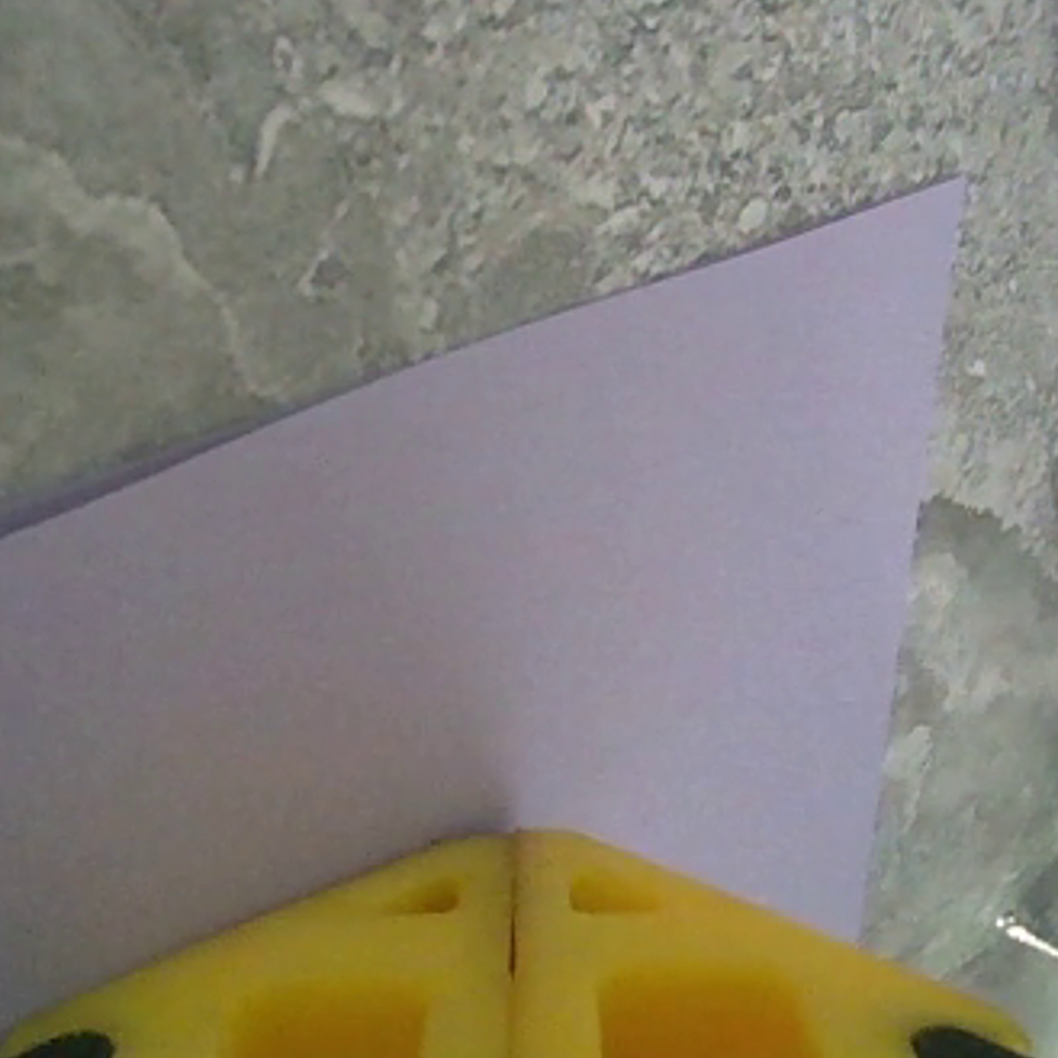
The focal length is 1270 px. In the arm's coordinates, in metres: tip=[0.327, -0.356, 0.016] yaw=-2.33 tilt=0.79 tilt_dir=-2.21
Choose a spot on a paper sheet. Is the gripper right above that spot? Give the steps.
Paper sheet: pixel (438, 593)
Going straight down, the gripper lands at: (491, 896)
Offset right in the picture ≈ -0.005 m
Offset up in the picture ≈ 0.027 m
Picture right, in the arm's axes = (cos(yaw), sin(yaw)) = (cos(-2.33), sin(-2.33)) = (-0.688, -0.725)
Picture up, in the arm's axes = (-sin(yaw), cos(yaw)) = (0.725, -0.688)
Move = offset right × picture right + offset up × picture up = -0.005 × (-0.688, -0.725) + 0.027 × (0.725, -0.688) = (0.023, -0.015) m
New position = tip + move = (0.327, -0.356) + (0.023, -0.015) = (0.350, -0.371) m
Length of the move = √(0.023² + (-0.015)²) = 0.027 m
Lined up (within 0.02 m)? 0.027 ≥ 0.02, so no
